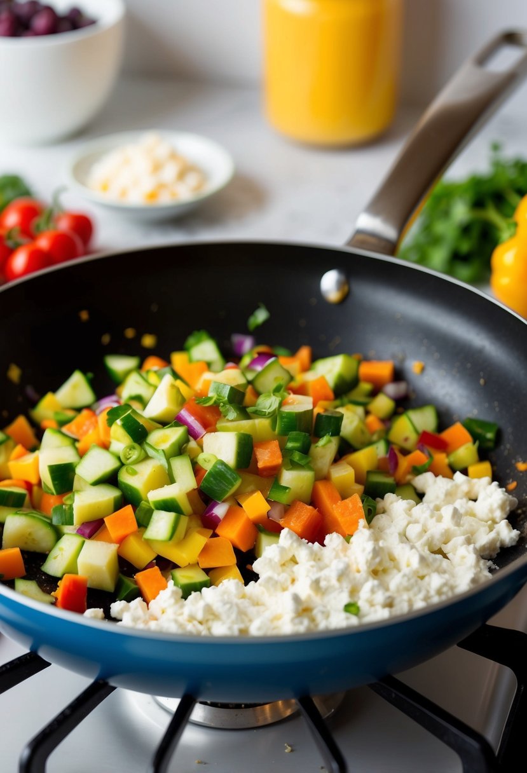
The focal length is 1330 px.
| the diced carrot at pixel [238, 529] range from camera (cm) | 55.2 |
| true distance the diced zucchini at pixel [99, 564] to the cherry tomato at pixel [60, 245] (cm) | 31.5 |
| viewer distance to the small white bowl at pixel [157, 210] (cm) | 84.8 |
| range to the cherry tomato at pixel [60, 245] (cm) | 80.8 |
| range to the diced zucchini at pixel [99, 564] (cm) | 54.2 |
| estimated depth of pixel [6, 522] (cm) | 56.7 |
